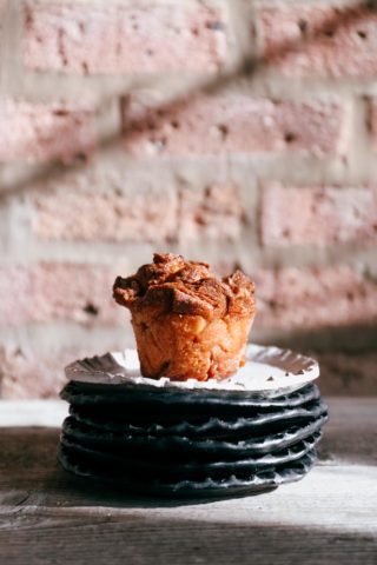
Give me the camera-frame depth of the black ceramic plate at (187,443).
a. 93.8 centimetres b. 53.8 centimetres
b
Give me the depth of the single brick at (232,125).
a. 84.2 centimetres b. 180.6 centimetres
a
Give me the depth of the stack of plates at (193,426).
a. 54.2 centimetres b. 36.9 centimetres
a
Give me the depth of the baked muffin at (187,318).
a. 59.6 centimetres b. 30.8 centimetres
a
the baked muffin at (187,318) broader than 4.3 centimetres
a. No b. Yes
b
